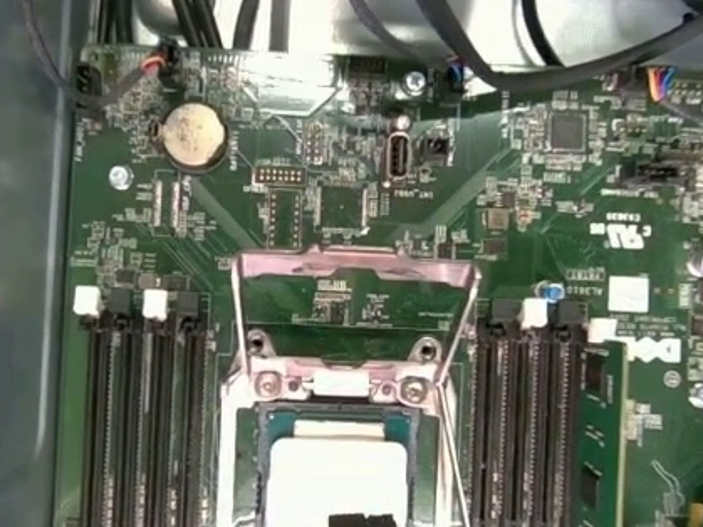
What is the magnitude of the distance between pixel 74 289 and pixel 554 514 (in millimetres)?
171

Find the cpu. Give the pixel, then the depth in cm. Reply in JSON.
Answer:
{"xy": [338, 489], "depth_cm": 20.6}

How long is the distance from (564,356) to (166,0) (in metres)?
0.18

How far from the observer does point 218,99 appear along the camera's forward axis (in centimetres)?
21.7

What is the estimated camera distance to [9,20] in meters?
0.17

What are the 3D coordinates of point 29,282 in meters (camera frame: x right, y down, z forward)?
(-0.095, 0.006, 0.192)

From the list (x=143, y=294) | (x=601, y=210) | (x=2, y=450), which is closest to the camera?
(x=2, y=450)

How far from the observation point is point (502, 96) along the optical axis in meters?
0.22

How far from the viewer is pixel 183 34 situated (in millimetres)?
228

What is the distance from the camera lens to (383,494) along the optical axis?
0.21 metres

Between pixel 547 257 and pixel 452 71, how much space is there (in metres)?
0.07

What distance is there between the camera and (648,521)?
0.22m

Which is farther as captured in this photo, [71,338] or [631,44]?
[631,44]

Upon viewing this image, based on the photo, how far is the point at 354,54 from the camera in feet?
0.72

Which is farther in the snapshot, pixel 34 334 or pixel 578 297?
pixel 578 297

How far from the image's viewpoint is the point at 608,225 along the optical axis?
22.4cm

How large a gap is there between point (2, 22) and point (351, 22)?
114 mm

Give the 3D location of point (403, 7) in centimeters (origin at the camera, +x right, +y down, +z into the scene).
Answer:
(1.8, -9.0, 23.6)
